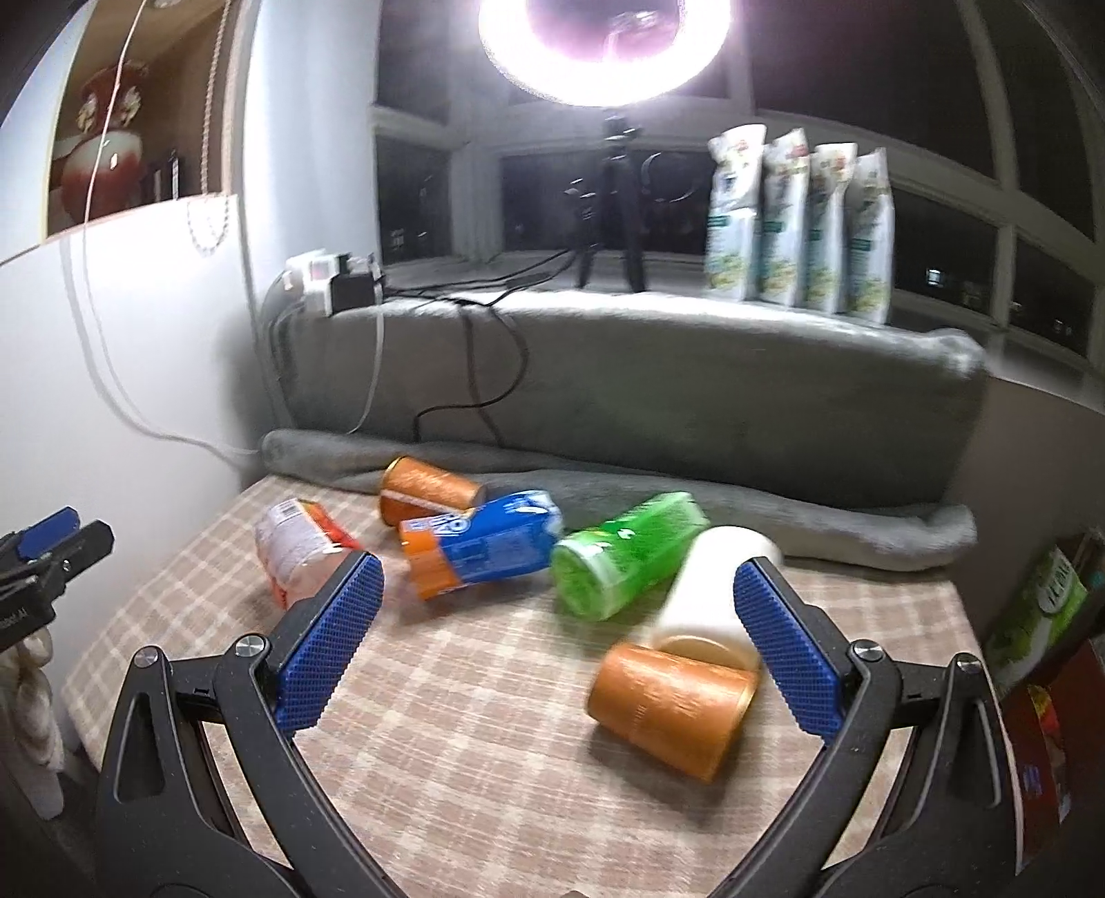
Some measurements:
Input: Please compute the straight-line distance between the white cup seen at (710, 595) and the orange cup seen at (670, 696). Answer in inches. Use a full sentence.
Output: The estimated distance from the orange cup seen at (670, 696) to the white cup seen at (710, 595) is 2.8 in.
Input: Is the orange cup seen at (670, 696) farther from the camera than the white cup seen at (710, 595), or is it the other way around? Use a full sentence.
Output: Between the orange cup seen at (670, 696) and the white cup seen at (710, 595), the greater distance from the camera belongs to the white cup.
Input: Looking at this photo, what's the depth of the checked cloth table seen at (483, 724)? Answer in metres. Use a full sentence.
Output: Seen from the camera, the checked cloth table seen at (483, 724) lies at a depth of 0.220 m.
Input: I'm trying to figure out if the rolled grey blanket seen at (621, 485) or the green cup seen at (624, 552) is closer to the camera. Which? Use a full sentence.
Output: For the rolled grey blanket seen at (621, 485) versus the green cup seen at (624, 552), closer to the camera is the green cup.
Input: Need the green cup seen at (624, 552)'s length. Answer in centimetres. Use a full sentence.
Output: Measured along its longest side, the green cup seen at (624, 552) is about 13.0 cm.
